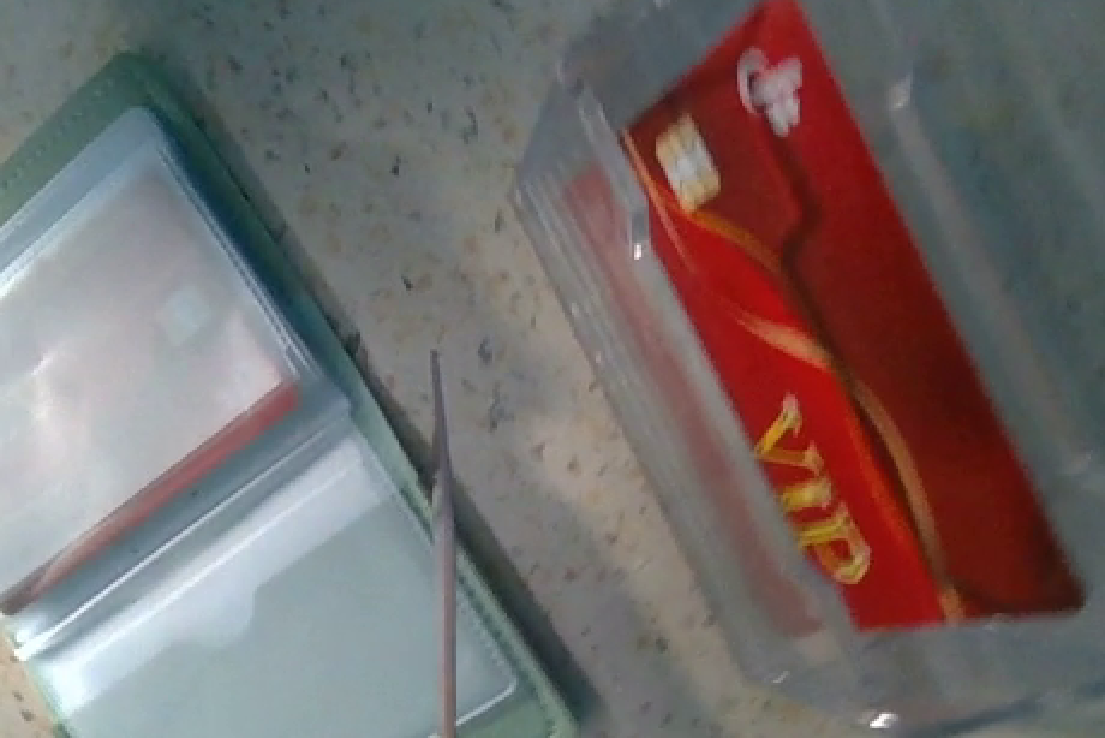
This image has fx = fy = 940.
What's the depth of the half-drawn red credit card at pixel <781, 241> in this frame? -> 0.127m
